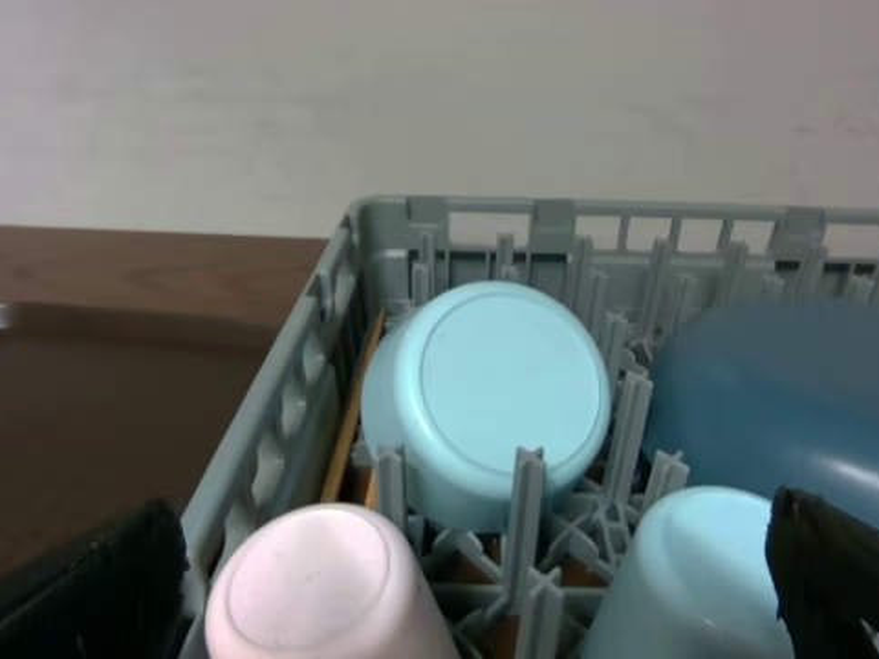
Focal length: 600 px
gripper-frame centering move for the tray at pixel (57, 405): left by 26.0 centimeters; down by 13.1 centimeters
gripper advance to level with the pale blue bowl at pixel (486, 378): 14.8 centimeters
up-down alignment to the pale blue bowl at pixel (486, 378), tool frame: down by 5.3 centimeters
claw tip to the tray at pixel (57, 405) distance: 38.3 centimeters
